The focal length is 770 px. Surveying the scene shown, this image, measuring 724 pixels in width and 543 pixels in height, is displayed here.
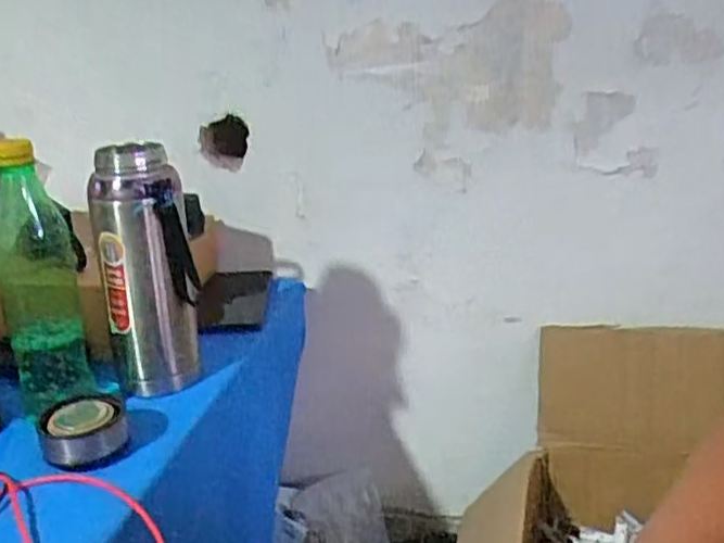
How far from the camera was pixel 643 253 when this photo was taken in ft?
2.83

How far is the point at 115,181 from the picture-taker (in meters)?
0.64

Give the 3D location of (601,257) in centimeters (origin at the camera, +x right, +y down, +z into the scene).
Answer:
(27.0, -1.5, 87.7)

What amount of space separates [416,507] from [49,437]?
0.57 metres

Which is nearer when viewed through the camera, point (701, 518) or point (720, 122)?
point (701, 518)

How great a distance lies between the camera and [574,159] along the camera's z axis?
0.85m

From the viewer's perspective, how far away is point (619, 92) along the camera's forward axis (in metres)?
0.82

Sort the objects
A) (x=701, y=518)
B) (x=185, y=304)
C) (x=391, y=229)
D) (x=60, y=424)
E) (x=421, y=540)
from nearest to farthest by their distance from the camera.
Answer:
(x=701, y=518)
(x=60, y=424)
(x=185, y=304)
(x=391, y=229)
(x=421, y=540)

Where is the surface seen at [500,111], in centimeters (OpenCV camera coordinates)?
(15.1, -17.4, 84.2)

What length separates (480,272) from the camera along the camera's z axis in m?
0.91

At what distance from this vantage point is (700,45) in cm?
79.9

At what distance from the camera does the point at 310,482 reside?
99.2cm

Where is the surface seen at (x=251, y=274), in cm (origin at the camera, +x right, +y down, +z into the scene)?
(-13.8, 0.3, 95.4)

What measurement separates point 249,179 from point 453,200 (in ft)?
0.83

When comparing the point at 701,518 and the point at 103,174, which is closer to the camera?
the point at 701,518

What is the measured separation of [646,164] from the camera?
846 mm

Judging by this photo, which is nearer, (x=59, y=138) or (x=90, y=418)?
(x=90, y=418)

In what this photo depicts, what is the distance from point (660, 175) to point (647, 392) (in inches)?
9.76

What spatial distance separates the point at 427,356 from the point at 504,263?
0.505 ft

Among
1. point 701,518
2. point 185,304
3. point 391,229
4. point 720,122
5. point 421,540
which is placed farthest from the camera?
point 421,540

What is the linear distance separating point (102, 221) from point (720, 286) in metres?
0.65

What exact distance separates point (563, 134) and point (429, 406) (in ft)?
1.24

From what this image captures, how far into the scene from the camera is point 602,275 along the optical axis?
87.9cm
